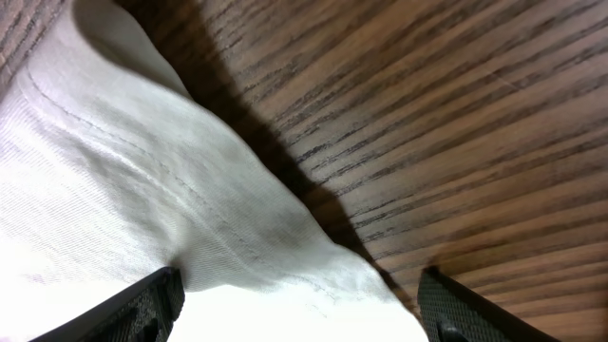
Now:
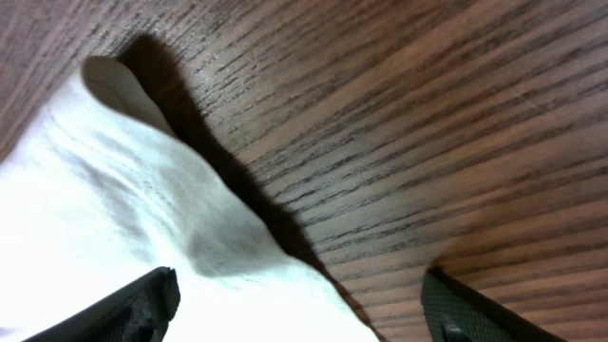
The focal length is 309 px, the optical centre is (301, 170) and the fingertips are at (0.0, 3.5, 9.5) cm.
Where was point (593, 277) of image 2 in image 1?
[570, 255]
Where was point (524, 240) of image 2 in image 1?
[502, 223]
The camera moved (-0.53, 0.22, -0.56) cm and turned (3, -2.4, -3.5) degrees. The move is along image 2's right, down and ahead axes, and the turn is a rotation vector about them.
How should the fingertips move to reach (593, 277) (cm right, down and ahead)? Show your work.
Same point in image 1: (570, 255)
Lens distortion: small
Corrected for the turn = (570, 255) rotated by (-3, 2.4, 3.5) degrees = (592, 294)
Disparity in y = 294 - 277 = 17 px
Pixels from centre = 294 - 170 = 124 px
Depth = (focal length * move down - pixels from centre * move ahead) / disparity = (309 * 0.22 - 124 * (-0.56)) / 17 = (67.98 - (-69.44)) / 17 = 137.42 / 17 = 8.1 cm
Right of the camera = (x - centre x) * depth / focal length = (593 - 301) * 8.1 / 309 = 7.7 cm
Down from the camera = (y - centre y) * depth / focal length = (277 - 170) * 8.1 / 309 = 2.8 cm
From the fingertips = (right, down, depth) - fingertips = (7.7, 2.8, 8.1) - (0.0, 3.5, 9.5) = (7.7, -0.7, -1.4) cm
Between the fingers? no
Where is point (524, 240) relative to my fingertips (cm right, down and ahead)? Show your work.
Same point in image 1: (502, 223)
Lens distortion: small
Corrected for the turn = (502, 223) rotated by (-3, 2.4, 3.5) degrees = (519, 255)
Disparity in y = 255 - 240 = 15 px
Pixels from centre = 255 - 170 = 85 px
Depth = (focal length * move down - pixels from centre * move ahead) / disparity = (309 * 0.22 - 85 * (-0.56)) / 15 = (67.98 - (-47.6)) / 15 = 115.58 / 15 = 7.7 cm
Right of the camera = (x - centre x) * depth / focal length = (524 - 301) * 7.7 / 309 = 5.6 cm
Down from the camera = (y - centre y) * depth / focal length = (240 - 170) * 7.7 / 309 = 1.7 cm
From the fingertips = (right, down, depth) - fingertips = (5.6, 1.7, 7.7) - (0.0, 3.5, 9.5) = (5.6, -1.8, -1.8) cm
Between the fingers? no
